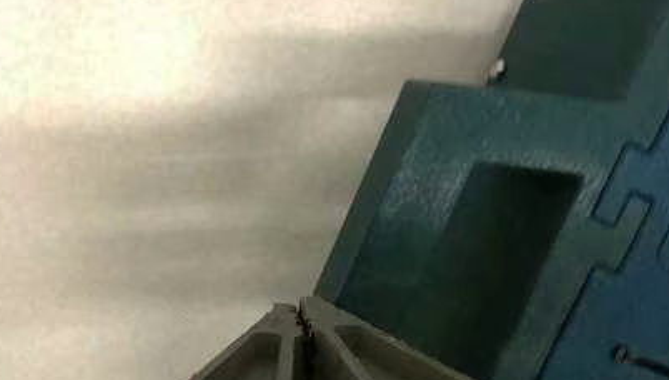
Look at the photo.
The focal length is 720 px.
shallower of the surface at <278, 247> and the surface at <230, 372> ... surface at <230, 372>
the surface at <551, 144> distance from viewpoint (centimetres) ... 15
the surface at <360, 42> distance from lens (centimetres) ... 23
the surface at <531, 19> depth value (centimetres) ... 21
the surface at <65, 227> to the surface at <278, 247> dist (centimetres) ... 7
